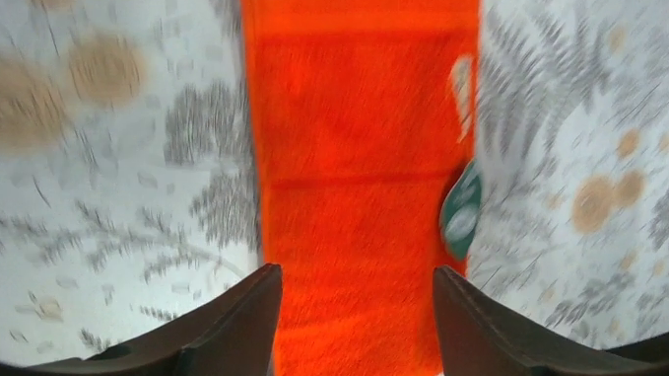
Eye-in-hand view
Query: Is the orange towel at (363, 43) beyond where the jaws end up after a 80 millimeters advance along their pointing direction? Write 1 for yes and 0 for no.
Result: 1
